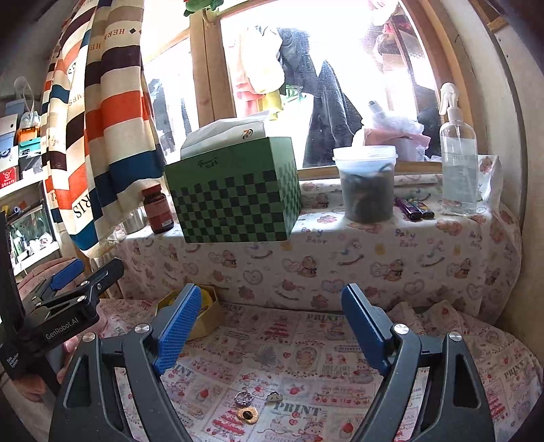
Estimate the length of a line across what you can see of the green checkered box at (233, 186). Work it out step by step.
True size ≈ 13.2 cm
Edges: (226, 146), (245, 242)
Apparent size = √((245 − 226)² + (242 − 146)²) = 98 px
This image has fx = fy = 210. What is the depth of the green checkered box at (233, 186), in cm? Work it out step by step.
Depth = focal length × true size ÷ apparent size = 210 × 13.2 ÷ 98 = 28.3 cm
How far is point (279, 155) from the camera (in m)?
0.257
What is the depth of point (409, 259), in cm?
25.0
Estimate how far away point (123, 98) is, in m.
0.276
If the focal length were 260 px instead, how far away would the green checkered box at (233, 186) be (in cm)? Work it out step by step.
Depth = focal length × true size ÷ apparent size = 260 × 13.2 ÷ 98 = 35.0 cm
